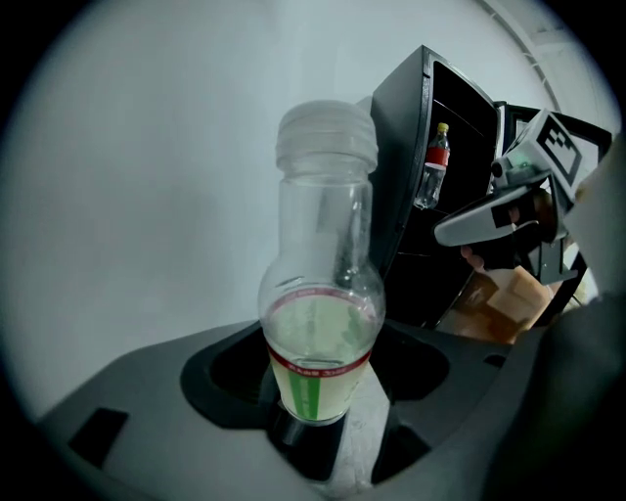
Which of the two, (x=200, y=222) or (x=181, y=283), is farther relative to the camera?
(x=200, y=222)

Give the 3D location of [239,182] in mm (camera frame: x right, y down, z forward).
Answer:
(-124, -107, 211)

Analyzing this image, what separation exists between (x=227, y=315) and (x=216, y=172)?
20.6 centimetres

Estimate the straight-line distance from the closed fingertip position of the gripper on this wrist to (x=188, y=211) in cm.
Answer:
16.1

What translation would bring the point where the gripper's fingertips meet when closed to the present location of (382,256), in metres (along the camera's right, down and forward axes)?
(0.186, -0.029, 0.294)

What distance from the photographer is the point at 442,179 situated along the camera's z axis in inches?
11.88

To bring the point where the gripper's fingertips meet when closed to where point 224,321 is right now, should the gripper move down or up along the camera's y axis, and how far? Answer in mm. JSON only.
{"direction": "down", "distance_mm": 57}

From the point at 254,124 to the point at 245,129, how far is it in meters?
0.042

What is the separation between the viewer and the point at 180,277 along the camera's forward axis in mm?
111

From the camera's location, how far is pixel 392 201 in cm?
36.5

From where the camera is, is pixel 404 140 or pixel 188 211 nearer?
pixel 188 211

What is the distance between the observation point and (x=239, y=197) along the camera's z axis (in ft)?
0.720

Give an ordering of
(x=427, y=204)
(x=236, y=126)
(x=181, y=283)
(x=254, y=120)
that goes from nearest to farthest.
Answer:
(x=181, y=283)
(x=236, y=126)
(x=254, y=120)
(x=427, y=204)

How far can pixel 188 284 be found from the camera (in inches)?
4.78

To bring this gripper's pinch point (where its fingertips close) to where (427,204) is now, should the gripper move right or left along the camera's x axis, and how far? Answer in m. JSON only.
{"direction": "right", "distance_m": 0.302}

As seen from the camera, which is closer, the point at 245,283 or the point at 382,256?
the point at 245,283

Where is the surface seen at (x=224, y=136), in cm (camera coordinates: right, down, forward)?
(-11.9, -14.6, 14.6)

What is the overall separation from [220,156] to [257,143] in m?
0.135

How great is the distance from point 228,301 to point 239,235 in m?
0.111

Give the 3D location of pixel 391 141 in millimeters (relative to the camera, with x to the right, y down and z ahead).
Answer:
(223, -315, 349)

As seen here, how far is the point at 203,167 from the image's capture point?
12.7cm

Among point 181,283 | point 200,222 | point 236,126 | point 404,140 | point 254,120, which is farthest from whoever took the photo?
point 404,140

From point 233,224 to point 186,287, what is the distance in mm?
120

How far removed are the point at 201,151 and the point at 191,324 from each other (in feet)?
0.609

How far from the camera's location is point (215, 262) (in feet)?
0.564

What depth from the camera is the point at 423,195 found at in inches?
13.54

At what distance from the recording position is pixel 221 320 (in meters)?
0.182
